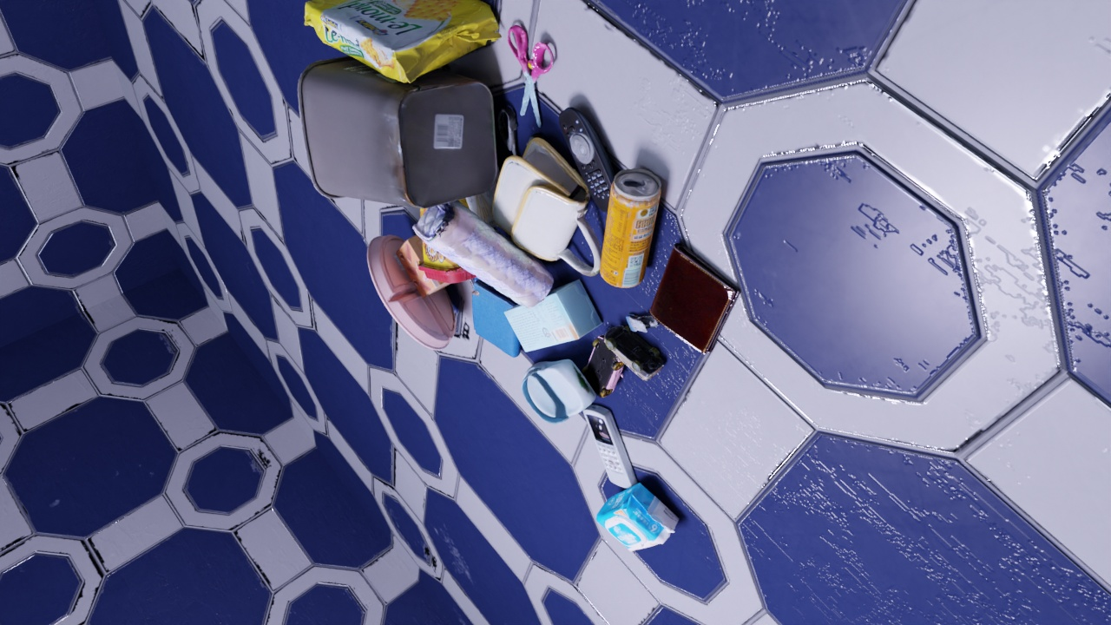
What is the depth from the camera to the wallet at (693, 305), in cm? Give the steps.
Opposite edges: (675, 245), (705, 352)
Physical size across the line of sight ≈ 13.6 cm
Apparent size = sqrt((705 - 675)^2 + (352 - 245)^2) = 111 px
Focal length ≈ 800 px
Distance = focal length * physical size / apparent size = 800 * 13.6 / 111 = 98.0 cm
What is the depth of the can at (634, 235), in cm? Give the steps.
Opposite edges: (639, 168), (621, 287)
Physical size across the line of sight ≈ 14.6 cm
Apparent size = sqrt((639 - 621)^2 + (287 - 168)^2) = 120 px
Distance = focal length * physical size / apparent size = 800 * 14.6 / 120 = 97.3 cm
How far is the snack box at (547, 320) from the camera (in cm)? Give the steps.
Opposite edges: (516, 337), (593, 303)
Physical size across the line of sight ≈ 12.7 cm
Apparent size = sqrt((593 - 516)^2 + (337 - 303)^2) = 84 px
Distance = focal length * physical size / apparent size = 800 * 12.7 / 84 = 121.0 cm
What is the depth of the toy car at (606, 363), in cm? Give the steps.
Opposite edges: (592, 342), (620, 379)
Physical size across the line of sight ≈ 6.7 cm
Apparent size = sqrt((620 - 592)^2 + (379 - 342)^2) = 46 px
Distance = focal length * physical size / apparent size = 800 * 6.7 / 46 = 116.5 cm
